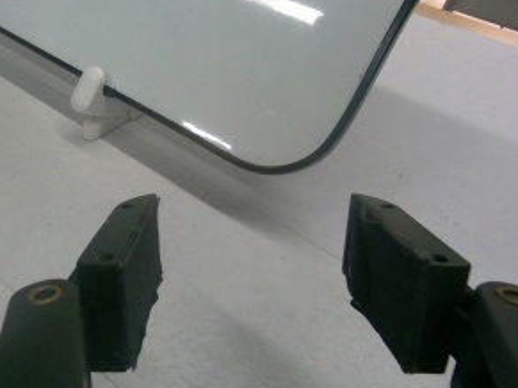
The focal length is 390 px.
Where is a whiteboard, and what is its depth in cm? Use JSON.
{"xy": [246, 64], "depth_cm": 15.7}
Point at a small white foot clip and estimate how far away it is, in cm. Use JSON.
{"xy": [109, 113], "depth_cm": 19.2}
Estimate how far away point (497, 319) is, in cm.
6.1
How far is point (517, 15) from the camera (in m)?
1.329
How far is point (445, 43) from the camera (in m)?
0.313
